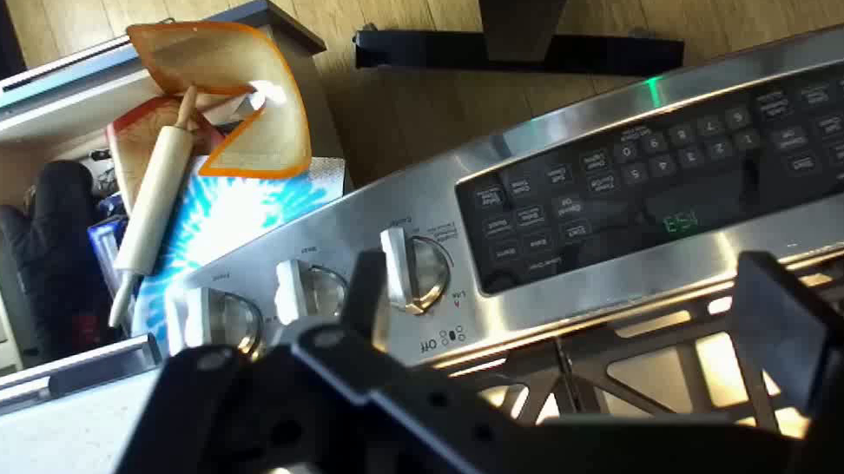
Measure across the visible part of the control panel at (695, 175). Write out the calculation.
Physical span ≈ 8.7 cm
Edges: (676, 109), (711, 230)
Apparent span = √((711 - 676)² + (230 - 109)²) = 126 px
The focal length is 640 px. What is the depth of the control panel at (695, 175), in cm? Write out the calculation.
Depth = focal length · physical span / apparent span = 640 · 8.7 / 126 = 44.2 cm
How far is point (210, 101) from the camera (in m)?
1.250
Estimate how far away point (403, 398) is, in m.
0.093
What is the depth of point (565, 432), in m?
0.095
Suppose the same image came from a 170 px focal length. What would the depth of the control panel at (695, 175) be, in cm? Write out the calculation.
Depth = focal length · physical span / apparent span = 170 · 8.7 / 126 = 11.7 cm
